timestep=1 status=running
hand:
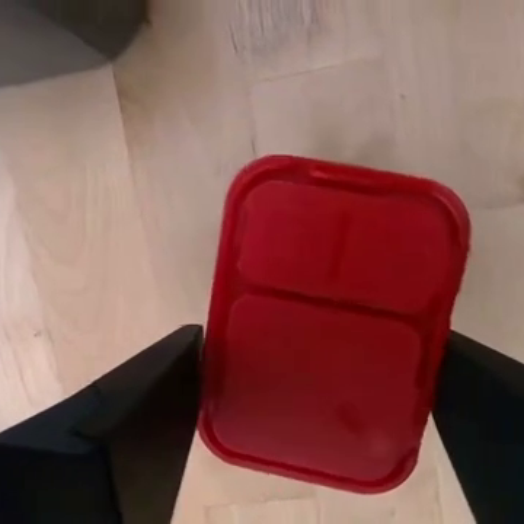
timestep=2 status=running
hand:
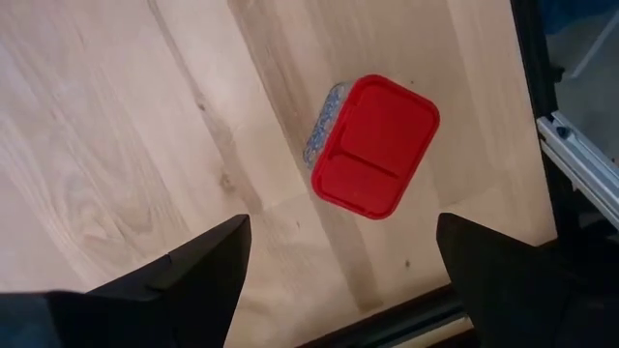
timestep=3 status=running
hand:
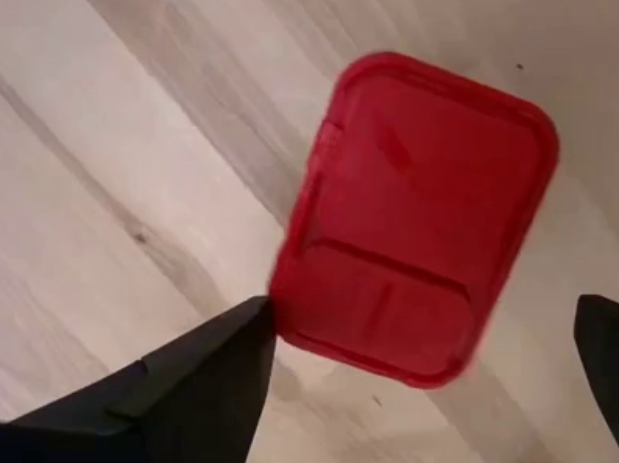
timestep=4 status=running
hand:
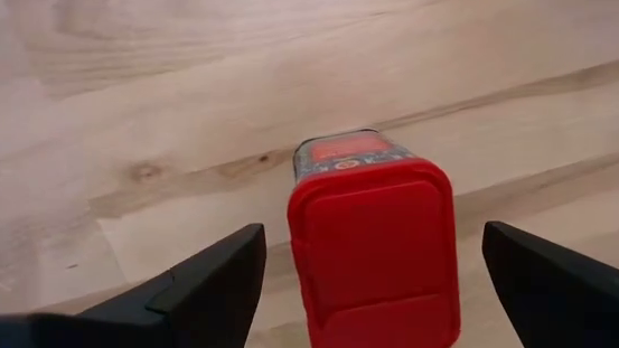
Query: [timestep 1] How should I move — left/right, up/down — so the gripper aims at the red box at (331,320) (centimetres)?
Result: Approximately 0.1 centimetres right and 1.5 centimetres up.
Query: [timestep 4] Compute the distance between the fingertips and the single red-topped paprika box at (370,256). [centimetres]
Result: About 0.7 centimetres straight-line.
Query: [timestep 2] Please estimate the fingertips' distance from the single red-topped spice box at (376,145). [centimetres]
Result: Distance is 5.6 centimetres.
